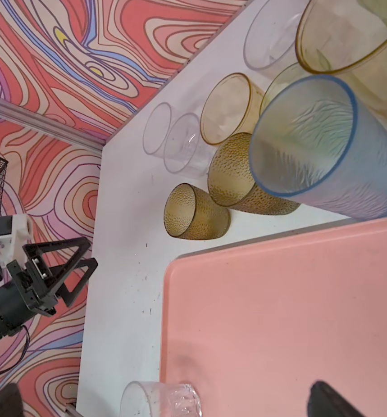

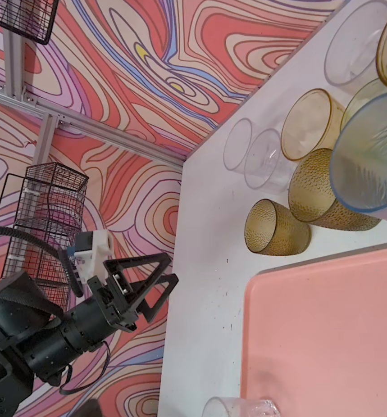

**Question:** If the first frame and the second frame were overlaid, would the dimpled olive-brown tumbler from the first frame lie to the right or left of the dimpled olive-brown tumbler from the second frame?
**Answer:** left

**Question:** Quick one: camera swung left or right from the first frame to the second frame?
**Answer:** left

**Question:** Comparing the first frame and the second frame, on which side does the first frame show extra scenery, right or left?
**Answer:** right

